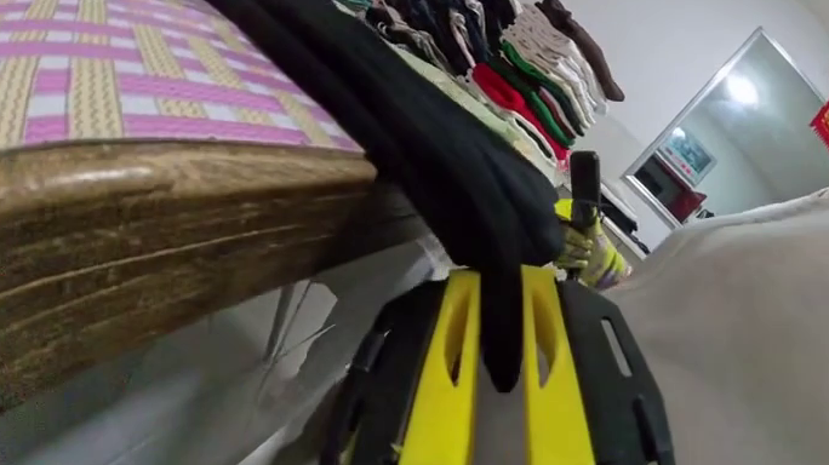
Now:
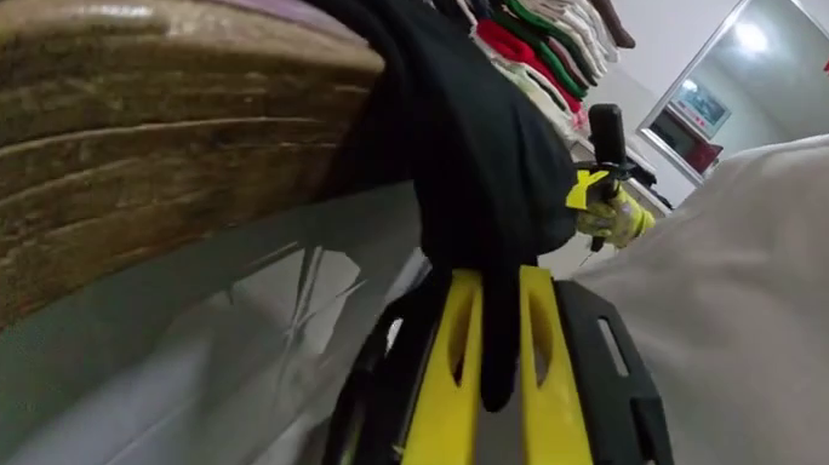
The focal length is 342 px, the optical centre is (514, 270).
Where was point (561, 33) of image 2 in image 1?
[553, 84]
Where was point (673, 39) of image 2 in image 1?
[664, 87]
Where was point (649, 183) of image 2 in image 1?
[629, 229]
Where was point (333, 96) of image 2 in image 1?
[316, 205]
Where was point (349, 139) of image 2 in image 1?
[330, 232]
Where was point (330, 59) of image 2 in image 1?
[313, 181]
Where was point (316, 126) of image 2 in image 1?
[301, 228]
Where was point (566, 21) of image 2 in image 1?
[558, 73]
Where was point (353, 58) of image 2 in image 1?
[334, 175]
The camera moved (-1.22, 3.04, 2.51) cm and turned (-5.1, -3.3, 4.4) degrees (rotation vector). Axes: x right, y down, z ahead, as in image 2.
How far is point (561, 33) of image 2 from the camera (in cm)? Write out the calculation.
Same point in image 1: (553, 84)
Lens distortion: too large to triangulate
Estimated depth ~ 68.8 cm
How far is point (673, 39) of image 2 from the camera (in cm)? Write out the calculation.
Same point in image 1: (664, 87)
Lens distortion: too large to triangulate
Estimated depth ~ 141.8 cm
